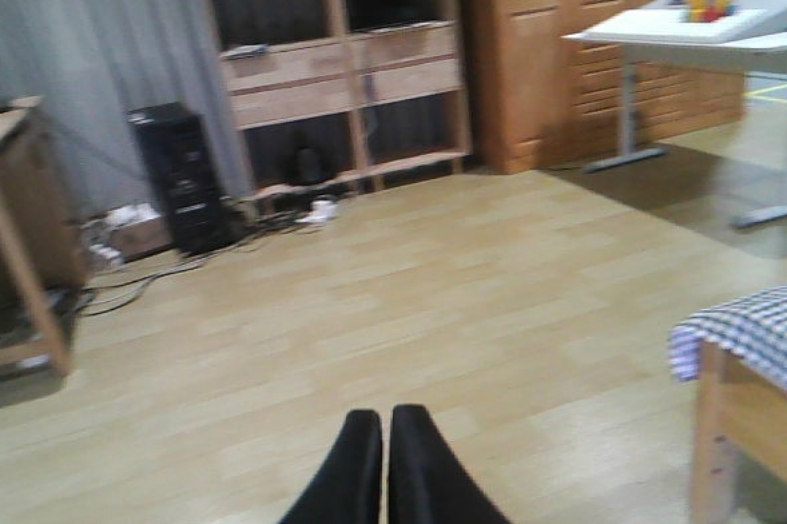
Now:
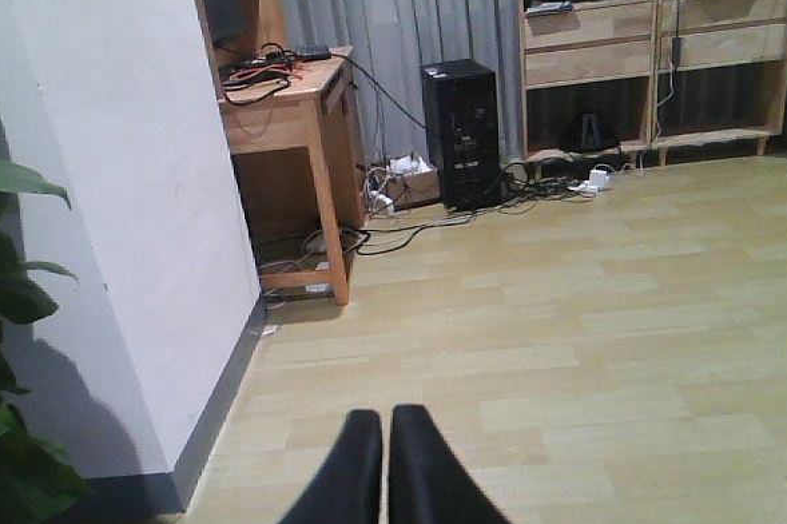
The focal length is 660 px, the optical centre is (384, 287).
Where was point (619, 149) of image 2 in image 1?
[339, 179]
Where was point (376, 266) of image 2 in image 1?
[103, 326]
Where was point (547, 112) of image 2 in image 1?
[269, 150]
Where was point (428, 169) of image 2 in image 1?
[152, 216]
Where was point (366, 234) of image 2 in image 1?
[90, 293]
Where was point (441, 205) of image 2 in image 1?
[174, 251]
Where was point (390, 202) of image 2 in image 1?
[116, 255]
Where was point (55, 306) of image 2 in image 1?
out of view
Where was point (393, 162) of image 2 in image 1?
[112, 213]
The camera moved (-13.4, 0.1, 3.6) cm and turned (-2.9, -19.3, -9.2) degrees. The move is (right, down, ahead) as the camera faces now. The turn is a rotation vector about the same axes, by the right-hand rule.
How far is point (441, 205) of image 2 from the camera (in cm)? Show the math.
Same point in image 1: (174, 251)
Lens distortion: small
With the camera's turn undone = (174, 251) rotated by (2.9, 19.3, 9.2) degrees = (412, 205)
Shift in x = 412 - 441 = -29 px
Pixels from centre = 412 - 384 = 28 px
Depth = (focal length * move right - pixels from centre * move ahead) / shift = (660 * (-13.4) - 28 * 3.6) / (-29) = (-8844 - 100.8) / (-29) = -8944.8 / (-29) = 308.4 cm
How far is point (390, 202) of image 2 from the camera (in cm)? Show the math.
Same point in image 1: (116, 255)
Lens distortion: small
With the camera's turn undone = (116, 255) rotated by (2.9, 19.3, 9.2) degrees = (361, 202)
Shift in x = 361 - 390 = -29 px
Pixels from centre = 361 - 384 = -23 px
Depth = (focal length * move right - pixels from centre * move ahead) / shift = (660 * (-13.4) - (-23) * 3.6) / (-29) = (-8844 - (-82.8)) / (-29) = -8761.2 / (-29) = 302.1 cm
